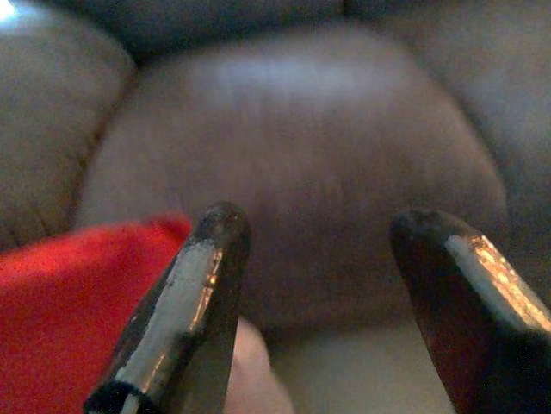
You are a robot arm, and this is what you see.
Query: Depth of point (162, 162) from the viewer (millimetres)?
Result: 403
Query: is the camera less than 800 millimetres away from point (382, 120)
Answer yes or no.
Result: yes
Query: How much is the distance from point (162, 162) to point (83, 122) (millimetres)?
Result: 138
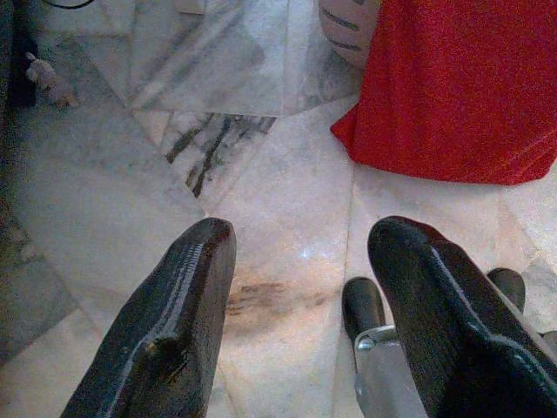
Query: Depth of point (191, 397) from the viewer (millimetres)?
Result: 66
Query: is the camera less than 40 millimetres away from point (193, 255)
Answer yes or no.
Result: no
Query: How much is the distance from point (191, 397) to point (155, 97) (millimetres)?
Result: 680
